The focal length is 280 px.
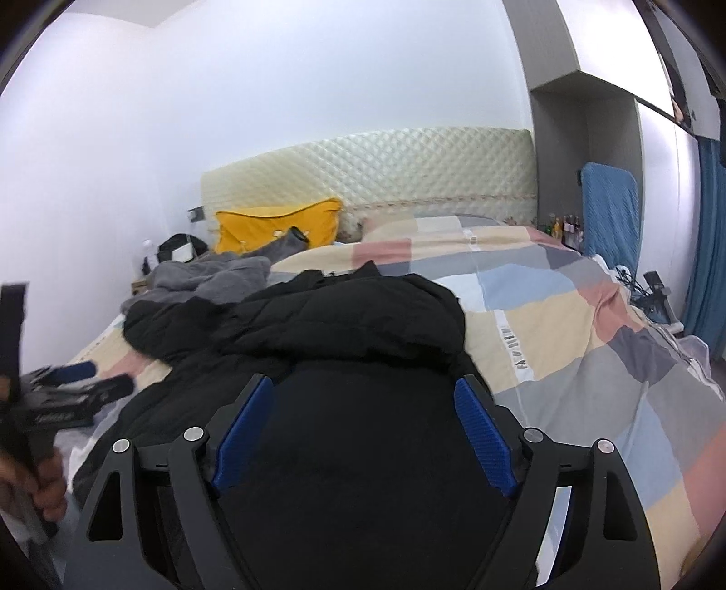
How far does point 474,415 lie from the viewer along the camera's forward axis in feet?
0.279

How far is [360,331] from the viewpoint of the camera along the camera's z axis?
0.381 m

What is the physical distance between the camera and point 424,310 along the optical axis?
39.8cm

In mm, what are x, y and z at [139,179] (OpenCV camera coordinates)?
(-1380, -762, 1205)

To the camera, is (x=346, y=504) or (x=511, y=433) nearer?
(x=511, y=433)

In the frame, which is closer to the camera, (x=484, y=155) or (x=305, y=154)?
(x=484, y=155)

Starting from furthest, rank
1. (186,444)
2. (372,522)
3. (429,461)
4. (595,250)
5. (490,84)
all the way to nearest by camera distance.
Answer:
(490,84), (595,250), (429,461), (372,522), (186,444)

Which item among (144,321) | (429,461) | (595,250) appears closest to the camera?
(429,461)

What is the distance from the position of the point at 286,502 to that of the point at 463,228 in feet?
3.202

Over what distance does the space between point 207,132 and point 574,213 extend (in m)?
2.076

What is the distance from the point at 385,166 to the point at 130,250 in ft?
4.937

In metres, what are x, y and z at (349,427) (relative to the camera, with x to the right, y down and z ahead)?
(-0.011, 0.128, 0.265)

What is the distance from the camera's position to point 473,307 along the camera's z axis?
558 mm

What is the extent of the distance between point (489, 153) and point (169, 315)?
1.353 meters

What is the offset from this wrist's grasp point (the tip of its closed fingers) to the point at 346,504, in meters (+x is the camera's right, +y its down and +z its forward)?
(-0.012, 0.128, 0.054)

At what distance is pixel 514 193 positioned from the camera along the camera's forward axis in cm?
109.7

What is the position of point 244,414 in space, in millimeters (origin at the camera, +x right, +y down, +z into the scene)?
(-39, 37, 82)

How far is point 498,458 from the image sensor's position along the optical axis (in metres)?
0.064

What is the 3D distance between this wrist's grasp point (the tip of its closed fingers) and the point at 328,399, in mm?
195

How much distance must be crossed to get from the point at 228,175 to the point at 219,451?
150.3cm

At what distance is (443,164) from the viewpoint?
109.7 cm

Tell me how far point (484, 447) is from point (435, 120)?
1.395 meters

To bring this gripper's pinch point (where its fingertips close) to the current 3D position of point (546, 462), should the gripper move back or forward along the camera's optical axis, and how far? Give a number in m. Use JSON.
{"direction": "back", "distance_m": 0.077}

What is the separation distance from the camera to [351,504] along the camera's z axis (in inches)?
7.22

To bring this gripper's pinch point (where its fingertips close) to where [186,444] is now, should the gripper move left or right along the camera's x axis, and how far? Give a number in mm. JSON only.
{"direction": "left", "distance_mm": 52}

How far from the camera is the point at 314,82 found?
1063 millimetres

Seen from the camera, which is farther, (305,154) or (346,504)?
(305,154)
